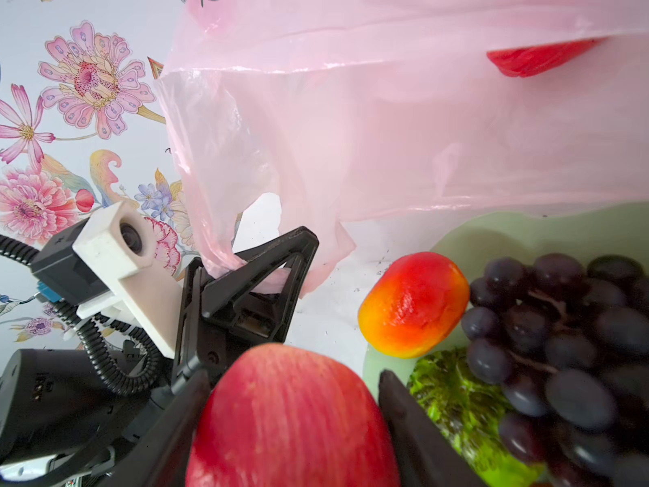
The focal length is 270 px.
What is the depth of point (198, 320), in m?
0.162
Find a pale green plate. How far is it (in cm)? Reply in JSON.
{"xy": [584, 237], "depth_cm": 13.4}
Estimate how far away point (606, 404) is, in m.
0.094
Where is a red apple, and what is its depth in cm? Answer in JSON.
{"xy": [292, 427], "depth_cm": 6.7}
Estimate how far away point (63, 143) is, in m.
0.445
